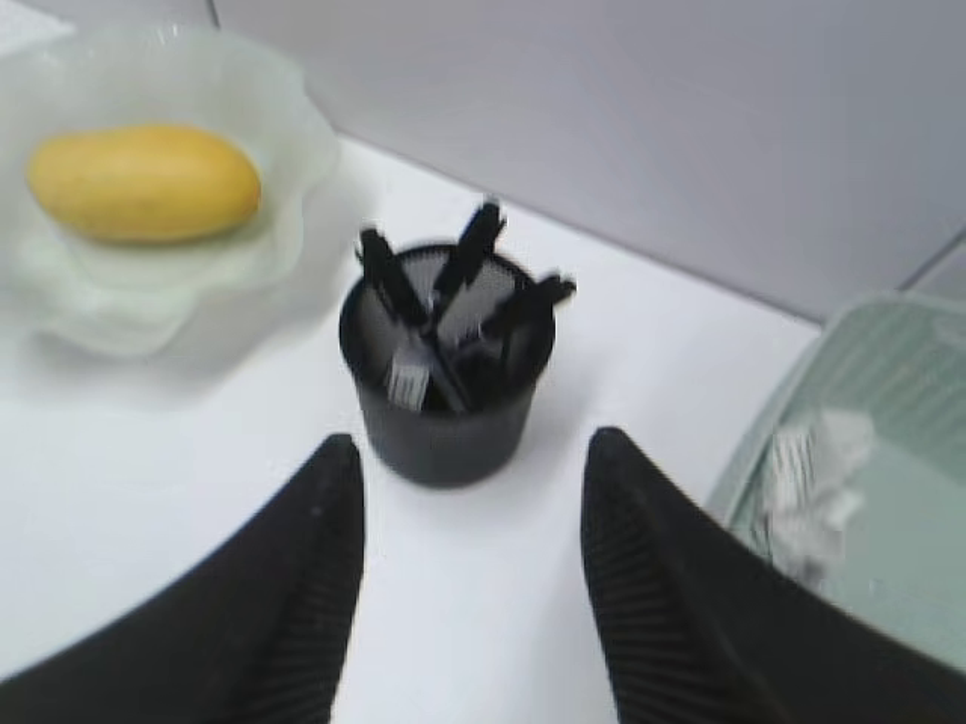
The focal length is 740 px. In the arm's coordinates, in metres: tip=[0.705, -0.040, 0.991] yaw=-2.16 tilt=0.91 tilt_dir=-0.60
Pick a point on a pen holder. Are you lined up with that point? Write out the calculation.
Pen holder: at (438, 445)
Going straight down, the gripper lands at: (467, 634)
Error right in the picture ≈ -0.011 m
Error up in the picture ≈ 0.066 m
Picture right, in the arm's axes = (cos(yaw), sin(yaw)) = (cos(-2.16), sin(-2.16)) = (-0.556, -0.831)
Picture up, in the arm's axes = (-sin(yaw), cos(yaw)) = (0.831, -0.556)
Move = error right × picture right + error up × picture up = -0.011 × (-0.556, -0.831) + 0.066 × (0.831, -0.556) = (0.061, -0.028) m
Goal = tip + move = (0.705, -0.040) + (0.061, -0.028) = (0.766, -0.068) m
Length of the move = √(0.061² + (-0.028)²) = 0.067 m
Lined up (within 0.02 m)? 0.067 ≥ 0.02, so no
